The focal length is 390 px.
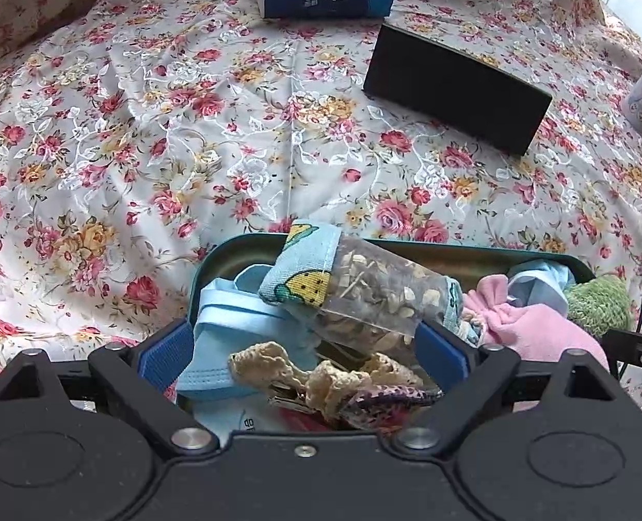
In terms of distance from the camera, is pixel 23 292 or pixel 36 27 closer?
pixel 23 292

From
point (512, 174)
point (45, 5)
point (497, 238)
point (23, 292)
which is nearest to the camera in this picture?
point (23, 292)

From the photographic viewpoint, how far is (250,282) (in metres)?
0.213

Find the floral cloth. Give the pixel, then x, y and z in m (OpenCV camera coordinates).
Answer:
(147, 131), at (-0.144, -0.106, 0.284)

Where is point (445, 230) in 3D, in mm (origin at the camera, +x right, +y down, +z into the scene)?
(94, -22, 281)

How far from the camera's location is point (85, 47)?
34.5 centimetres

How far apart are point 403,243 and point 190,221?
14.5 centimetres

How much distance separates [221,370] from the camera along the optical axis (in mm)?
187

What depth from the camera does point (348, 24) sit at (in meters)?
0.400

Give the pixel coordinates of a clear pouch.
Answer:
[375, 296]

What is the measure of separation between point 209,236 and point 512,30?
1.793 feet

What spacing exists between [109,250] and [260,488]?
0.246 meters

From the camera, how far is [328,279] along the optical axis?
0.183 metres

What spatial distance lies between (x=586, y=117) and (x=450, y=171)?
0.868 feet

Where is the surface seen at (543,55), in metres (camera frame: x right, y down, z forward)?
(0.334, -0.295, 0.439)

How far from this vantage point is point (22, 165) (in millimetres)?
261

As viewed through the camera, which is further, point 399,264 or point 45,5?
point 45,5

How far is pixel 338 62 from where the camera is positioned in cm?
35.6

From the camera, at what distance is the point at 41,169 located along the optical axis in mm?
262
